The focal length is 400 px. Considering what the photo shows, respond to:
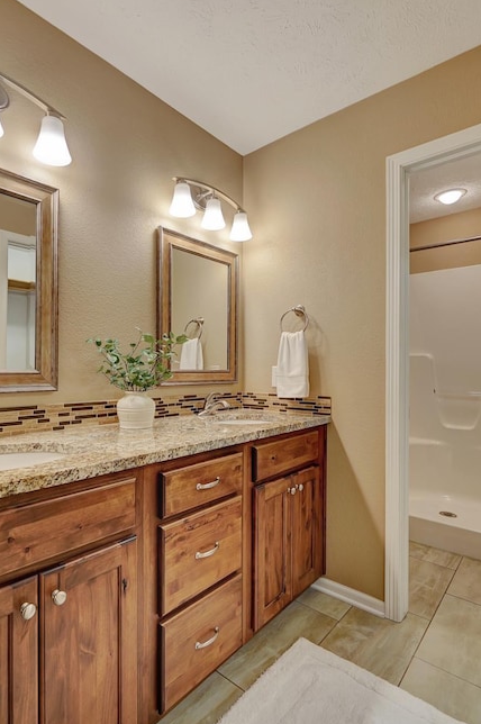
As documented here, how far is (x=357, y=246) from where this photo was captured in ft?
6.67

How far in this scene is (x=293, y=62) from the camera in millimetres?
1777

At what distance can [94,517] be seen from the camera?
38.2 inches

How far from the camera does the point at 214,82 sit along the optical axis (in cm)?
187

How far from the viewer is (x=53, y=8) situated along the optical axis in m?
1.43

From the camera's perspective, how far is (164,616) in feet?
3.83

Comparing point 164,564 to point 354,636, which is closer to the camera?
point 164,564

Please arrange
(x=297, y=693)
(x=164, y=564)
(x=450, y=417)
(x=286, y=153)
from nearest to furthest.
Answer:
(x=164, y=564), (x=297, y=693), (x=286, y=153), (x=450, y=417)

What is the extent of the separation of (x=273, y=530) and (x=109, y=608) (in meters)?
0.83

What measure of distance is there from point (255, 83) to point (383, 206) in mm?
825

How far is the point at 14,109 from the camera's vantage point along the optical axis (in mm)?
1376

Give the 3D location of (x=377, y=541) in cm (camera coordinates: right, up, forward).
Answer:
(62, -85, 194)

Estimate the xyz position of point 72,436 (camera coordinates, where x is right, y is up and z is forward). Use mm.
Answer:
(-610, -271, 1355)

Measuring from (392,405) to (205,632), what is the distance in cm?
122

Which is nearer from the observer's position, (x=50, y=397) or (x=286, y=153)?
(x=50, y=397)

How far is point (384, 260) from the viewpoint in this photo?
1.95 metres

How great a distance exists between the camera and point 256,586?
61.8 inches

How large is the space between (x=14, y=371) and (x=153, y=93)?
1508 mm

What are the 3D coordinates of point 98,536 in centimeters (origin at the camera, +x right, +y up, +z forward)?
(-37, -45, 98)

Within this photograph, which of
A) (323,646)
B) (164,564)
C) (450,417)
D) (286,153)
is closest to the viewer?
(164,564)

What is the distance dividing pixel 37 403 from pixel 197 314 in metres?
0.99

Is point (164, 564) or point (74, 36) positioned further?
point (74, 36)

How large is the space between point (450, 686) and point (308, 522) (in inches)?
28.6
